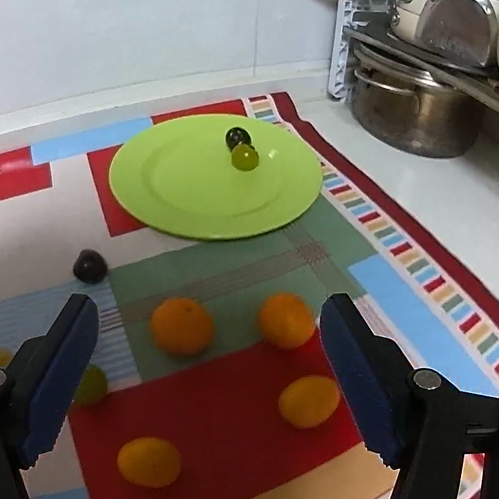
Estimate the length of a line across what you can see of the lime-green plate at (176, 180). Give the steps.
Real span: about 21.8 cm
Edge pixels: (109, 177), (321, 177)
Span in the image = 321 - 109 = 212 px
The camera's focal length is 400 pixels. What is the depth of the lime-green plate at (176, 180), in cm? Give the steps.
Distance = focal length * real span / span in the image = 400 * 21.8 / 212 = 41.1 cm
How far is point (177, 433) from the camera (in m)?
0.213
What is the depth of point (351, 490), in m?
0.175
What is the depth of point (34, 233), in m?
0.360
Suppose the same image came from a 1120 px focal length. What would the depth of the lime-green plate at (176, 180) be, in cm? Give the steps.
Distance = focal length * real span / span in the image = 1120 * 21.8 / 212 = 115.2 cm
